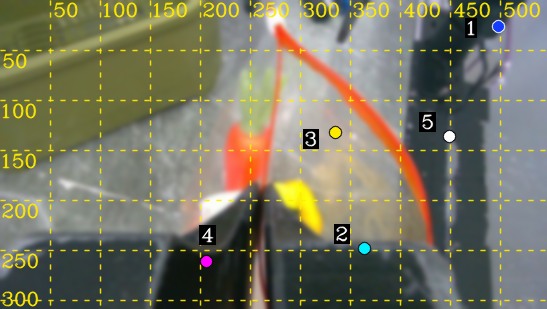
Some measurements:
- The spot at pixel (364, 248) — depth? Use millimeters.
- 34 mm.
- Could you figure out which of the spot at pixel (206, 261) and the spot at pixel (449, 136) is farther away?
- The spot at pixel (449, 136).
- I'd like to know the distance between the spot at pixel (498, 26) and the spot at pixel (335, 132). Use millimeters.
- 248 mm.
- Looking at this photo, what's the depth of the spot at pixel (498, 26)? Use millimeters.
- 357 mm.
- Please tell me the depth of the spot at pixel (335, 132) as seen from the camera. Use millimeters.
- 399 mm.
